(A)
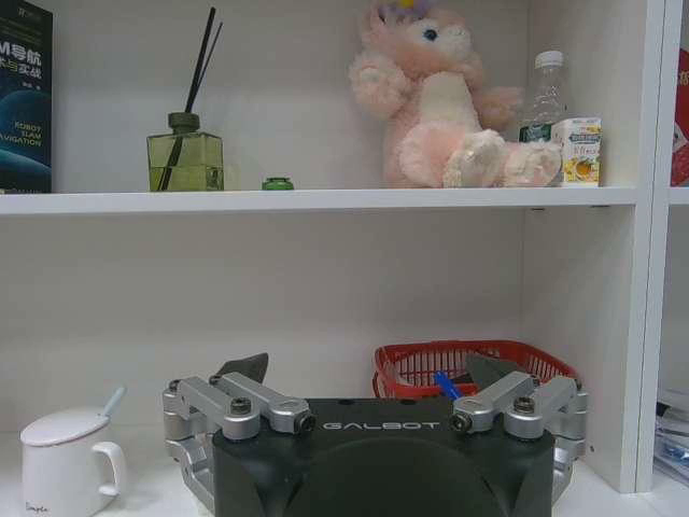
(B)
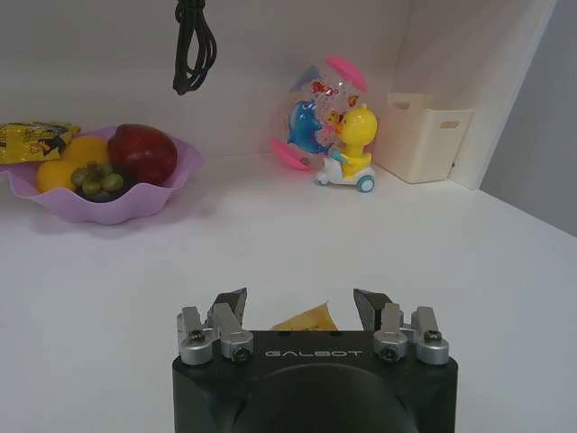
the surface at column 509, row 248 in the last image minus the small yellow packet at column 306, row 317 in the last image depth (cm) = 20.3
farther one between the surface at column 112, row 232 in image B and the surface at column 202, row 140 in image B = surface at column 202, row 140 in image B
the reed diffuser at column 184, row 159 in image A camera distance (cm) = 56.8
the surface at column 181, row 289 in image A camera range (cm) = 64.9
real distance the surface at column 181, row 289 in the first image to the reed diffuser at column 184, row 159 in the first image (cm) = 19.9
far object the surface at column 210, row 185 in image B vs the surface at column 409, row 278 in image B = surface at column 210, row 185 in image B
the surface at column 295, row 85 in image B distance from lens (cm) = 56.3
